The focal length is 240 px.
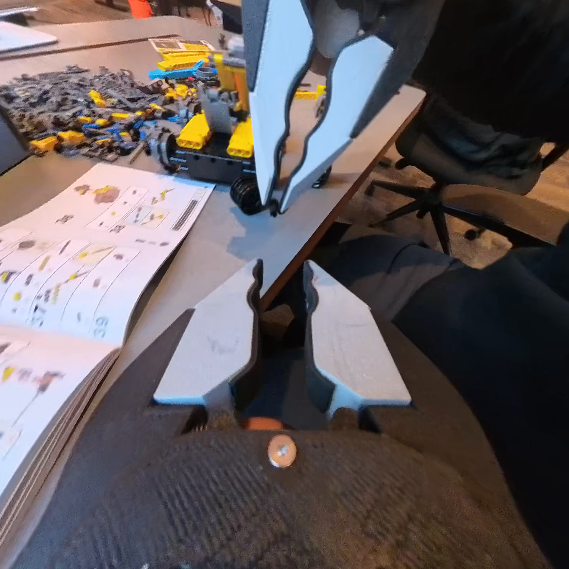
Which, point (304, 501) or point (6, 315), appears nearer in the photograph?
point (304, 501)

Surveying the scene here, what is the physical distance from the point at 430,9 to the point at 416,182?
5.648 ft

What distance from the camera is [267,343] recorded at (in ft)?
0.86

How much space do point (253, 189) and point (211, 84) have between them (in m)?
0.34

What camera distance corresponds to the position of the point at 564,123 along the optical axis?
8.89 inches

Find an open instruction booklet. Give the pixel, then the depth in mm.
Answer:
(92, 246), 178 mm

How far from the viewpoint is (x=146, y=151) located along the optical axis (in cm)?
27.0

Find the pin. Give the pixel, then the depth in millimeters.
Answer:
[273, 213], 172 millimeters

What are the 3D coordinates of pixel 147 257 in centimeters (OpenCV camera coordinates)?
(-10.2, -2.0, 17.8)

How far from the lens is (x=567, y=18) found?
17.4 cm

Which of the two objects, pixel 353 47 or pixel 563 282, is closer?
pixel 353 47

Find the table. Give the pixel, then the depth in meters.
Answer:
(277,240), 0.218 meters

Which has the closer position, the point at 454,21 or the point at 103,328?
the point at 103,328

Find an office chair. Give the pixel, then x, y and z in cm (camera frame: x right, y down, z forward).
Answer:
(461, 172), at (63.3, -39.9, 85.2)

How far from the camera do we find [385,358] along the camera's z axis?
2.94 inches

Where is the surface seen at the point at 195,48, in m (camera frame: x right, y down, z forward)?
(-0.196, -0.521, 0.528)

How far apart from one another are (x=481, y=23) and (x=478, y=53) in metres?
0.02

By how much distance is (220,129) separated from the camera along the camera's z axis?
9.30 inches

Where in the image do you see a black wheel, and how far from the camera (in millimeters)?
(246,197), 216 millimeters

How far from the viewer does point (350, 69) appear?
0.12 meters

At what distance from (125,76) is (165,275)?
389 mm

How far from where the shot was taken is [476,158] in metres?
0.81
